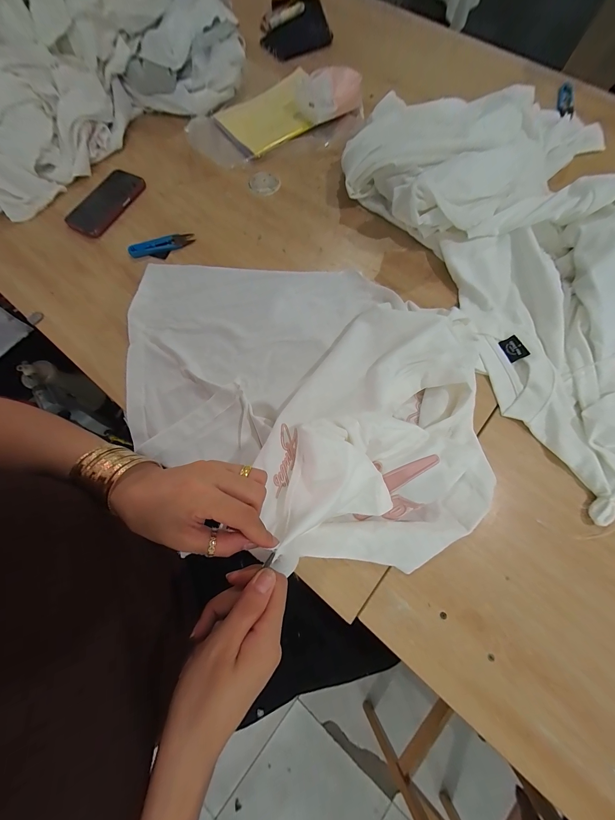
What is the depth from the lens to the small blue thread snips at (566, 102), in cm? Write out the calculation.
Opposite edges: (564, 82), (564, 116)
Real span across the view ≈ 7.3 cm
Span in pixels = 116 − 82 = 34 px
Focal length ≈ 270 px
Depth = focal length × real span ÷ span in pixels = 270 × 7.3 ÷ 34 = 58.0 cm
